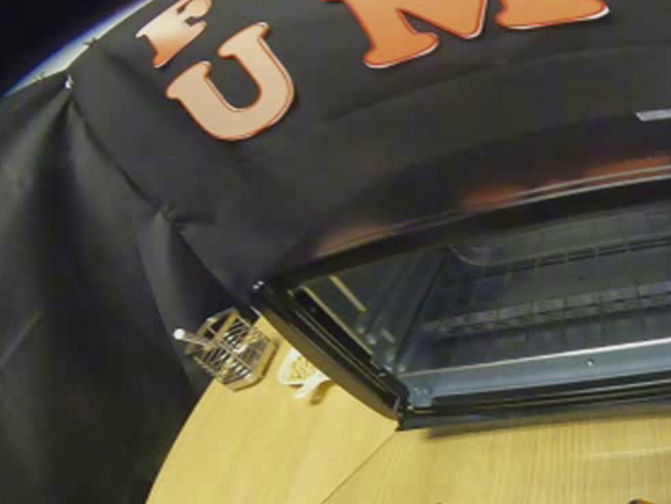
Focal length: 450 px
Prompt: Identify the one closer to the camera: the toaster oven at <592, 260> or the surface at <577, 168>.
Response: surface at <577, 168>

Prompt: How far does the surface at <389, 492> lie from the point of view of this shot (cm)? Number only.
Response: 30.2

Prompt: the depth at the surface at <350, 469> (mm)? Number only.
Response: 361

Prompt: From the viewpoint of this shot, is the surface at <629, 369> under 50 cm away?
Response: yes

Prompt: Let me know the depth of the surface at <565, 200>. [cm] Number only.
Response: 17.4

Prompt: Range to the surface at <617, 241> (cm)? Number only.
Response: 34.9

